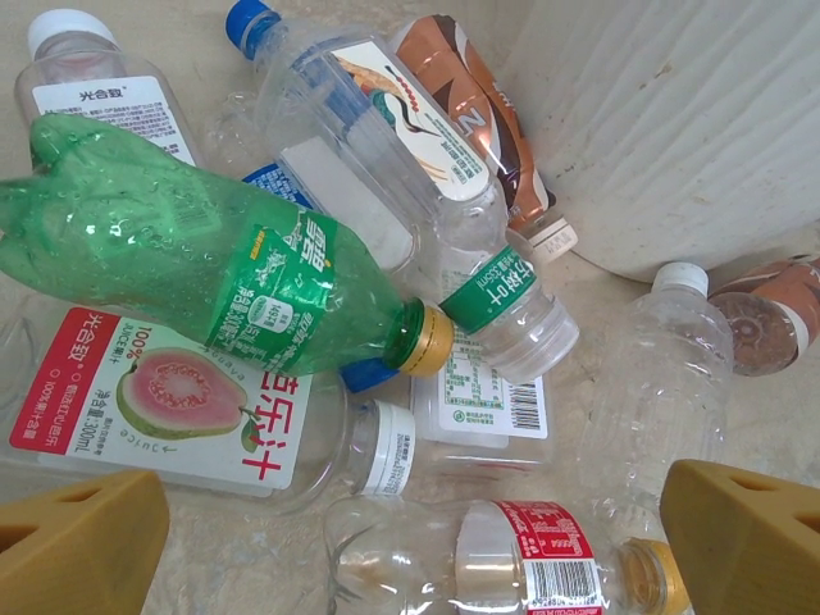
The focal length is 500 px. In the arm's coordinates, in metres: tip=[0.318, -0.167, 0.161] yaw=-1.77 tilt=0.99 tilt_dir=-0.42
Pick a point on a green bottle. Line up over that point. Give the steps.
Green bottle: pixel (219, 256)
Where the gripper would land: (303, 536)
Offset right in the picture ≈ -0.047 m
Offset up in the picture ≈ 0.074 m
Picture right, in the arm's axes = (cos(yaw), sin(yaw)) = (cos(-1.77), sin(-1.77)) = (-0.198, -0.980)
Picture up, in the arm's axes = (-sin(yaw), cos(yaw)) = (0.980, -0.198)
Move = offset right · picture right + offset up · picture up = -0.047 · (-0.198, -0.980) + 0.074 · (0.980, -0.198) = (0.082, 0.031) m
New position = tip + move = (0.318, -0.167) + (0.082, 0.031) = (0.400, -0.136) m
Length of the move = √(0.082² + 0.031²) = 0.088 m
Lined up to begin with (within 0.02 m)? 0.088 ≥ 0.02, so no
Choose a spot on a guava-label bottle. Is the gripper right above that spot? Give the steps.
Guava-label bottle: pixel (192, 410)
Where the gripper would land: (303, 536)
Offset right in the picture ≈ -0.049 m
Offset up in the picture ≈ 0.037 m
Picture right, in the arm's axes = (cos(yaw), sin(yaw)) = (cos(-1.77), sin(-1.77)) = (-0.198, -0.980)
Picture up, in the arm's axes = (-sin(yaw), cos(yaw)) = (0.980, -0.198)
Move = offset right · picture right + offset up · picture up = -0.049 · (-0.198, -0.980) + 0.037 · (0.980, -0.198) = (0.046, 0.041) m
New position = tip + move = (0.318, -0.167) + (0.046, 0.041) = (0.364, -0.126) m
Length of the move = √(0.046² + 0.041²) = 0.062 m
Lined up (within 0.02 m)? 0.062 ≥ 0.02, so no
